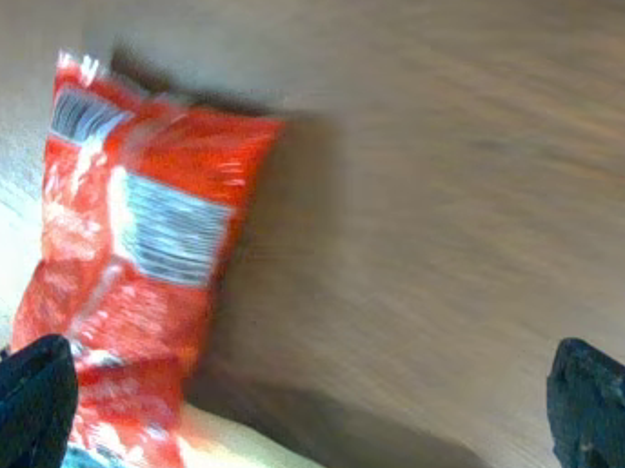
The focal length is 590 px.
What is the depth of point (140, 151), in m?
0.210
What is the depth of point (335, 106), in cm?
20.4
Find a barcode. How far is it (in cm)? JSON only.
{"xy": [86, 117], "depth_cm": 23.1}
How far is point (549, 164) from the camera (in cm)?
16.9
